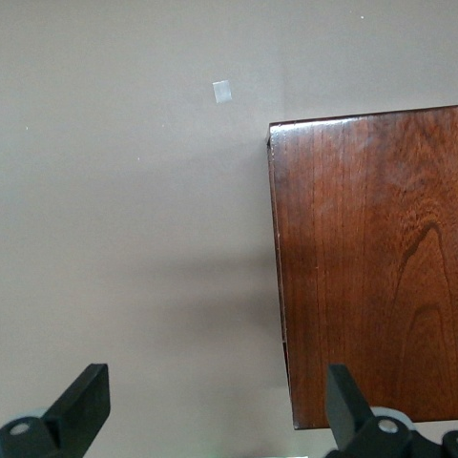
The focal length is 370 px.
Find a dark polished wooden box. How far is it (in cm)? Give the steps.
Location: (401, 207)
Edges: (400, 112), (421, 420)
Size in the image = sqrt((421 - 400)^2 + (420 - 112)^2) = 309 px
Physical size ≈ 34.0 cm
Depth = focal length * physical size / size in the image = 370 * 34.0 / 309 = 40.7 cm
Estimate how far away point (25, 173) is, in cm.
59.0
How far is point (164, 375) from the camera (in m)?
0.643
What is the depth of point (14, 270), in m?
0.619
